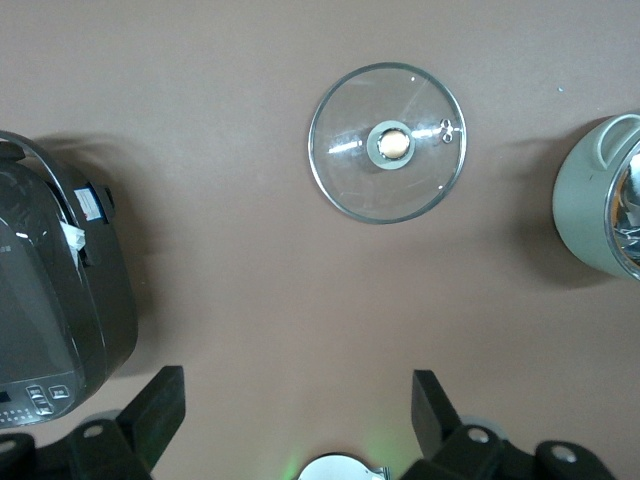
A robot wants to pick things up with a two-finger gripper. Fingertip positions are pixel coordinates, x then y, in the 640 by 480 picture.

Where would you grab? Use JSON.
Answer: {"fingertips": [[383, 115], [396, 174]]}

